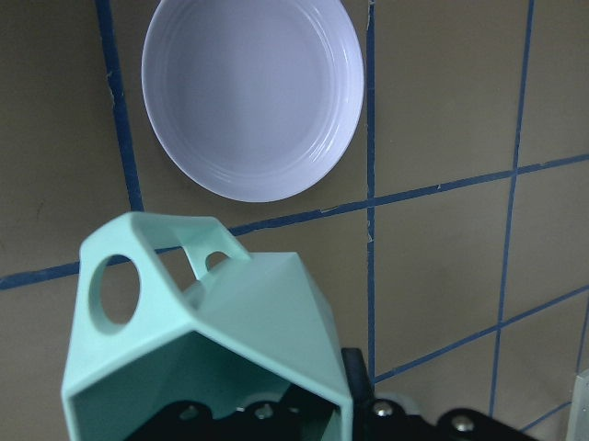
1. Depth reading at the spot at pixel (557, 38)? Give it in centimeters.
55.5 centimetres or so.
2. Work out how far the spot at pixel (563, 143) is from the camera's viewpoint. Give it in centimeters.
Depth: 61.7 centimetres.
3. Depth to the spot at pixel (523, 111), please. Give it in centimeters.
Its depth is about 55.9 centimetres.
4. How far apart, point to point, are the spot at pixel (59, 394) and the spot at pixel (523, 111)? Give it in centimeters.
About 61.3 centimetres, straight-line.
5. If I'm looking through this camera, how far away is the spot at pixel (162, 379)? Give it in centimeters.
Depth: 16.9 centimetres.
6. Check whether the spot at pixel (59, 394) lies at a greater depth than the spot at pixel (68, 388).
yes
7. Depth of the spot at pixel (384, 284) from the viewer? Give it in centimeters.
The camera is 51.9 centimetres from the spot at pixel (384, 284).
